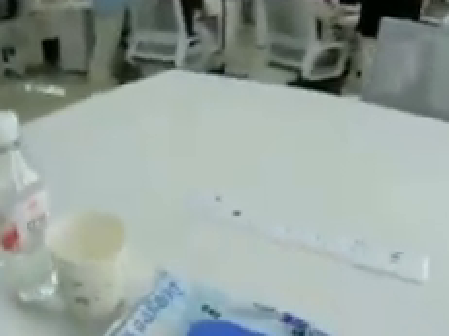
Is the list [the paper cup, the white power strip] already sorted by image x from smallest to largest, with x growing rightward? Format: JSON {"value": "yes"}
Should I advise someone starting from the paper cup to search to the left in the image for the white power strip? Format: JSON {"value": "no"}
